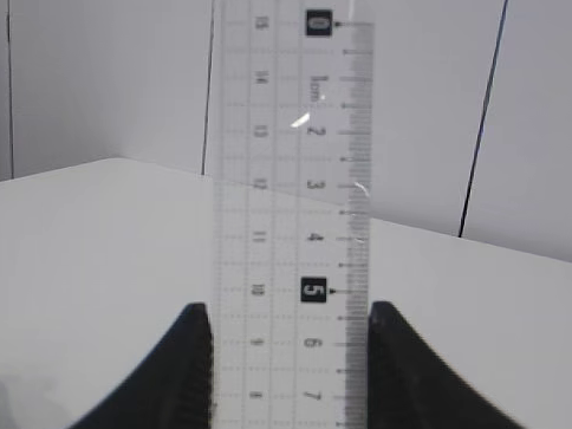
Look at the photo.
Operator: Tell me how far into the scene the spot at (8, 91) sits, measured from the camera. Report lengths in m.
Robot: Close to 1.069 m.
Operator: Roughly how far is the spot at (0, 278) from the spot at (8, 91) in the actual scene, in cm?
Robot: Best guess: 67.6 cm.
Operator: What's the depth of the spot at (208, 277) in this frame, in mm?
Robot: Approximately 555 mm.
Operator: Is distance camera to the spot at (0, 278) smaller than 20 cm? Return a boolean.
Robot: False
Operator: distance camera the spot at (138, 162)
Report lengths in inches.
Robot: It's 38.0 in away.
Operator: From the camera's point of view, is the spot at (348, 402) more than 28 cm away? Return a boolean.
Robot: False
